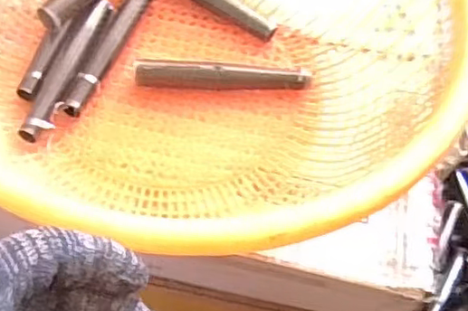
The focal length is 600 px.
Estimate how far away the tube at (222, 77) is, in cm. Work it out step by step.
Opposite edges: (134, 72), (311, 80)
True size ≈ 14.9 cm
Size in the image = √((311 - 134)² + (80 - 72)²) = 177 px
Distance from the camera = focal length · true size / size in the image = 600 · 14.9 / 177 = 50.5 cm
